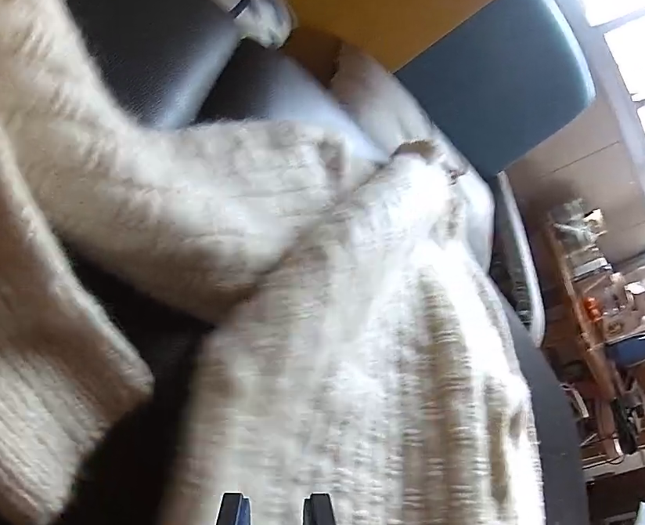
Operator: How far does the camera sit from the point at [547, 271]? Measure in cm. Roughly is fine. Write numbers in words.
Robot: one hundred forty centimetres
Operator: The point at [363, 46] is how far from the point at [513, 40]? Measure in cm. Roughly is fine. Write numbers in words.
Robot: thirty-two centimetres
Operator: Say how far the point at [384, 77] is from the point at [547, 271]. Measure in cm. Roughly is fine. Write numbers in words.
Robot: eighty-seven centimetres
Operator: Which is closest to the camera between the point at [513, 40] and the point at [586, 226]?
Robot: the point at [513, 40]
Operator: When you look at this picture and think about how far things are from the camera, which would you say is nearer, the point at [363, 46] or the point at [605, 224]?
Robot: the point at [363, 46]
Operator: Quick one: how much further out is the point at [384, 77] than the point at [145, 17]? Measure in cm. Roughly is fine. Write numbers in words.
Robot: fifty-five centimetres
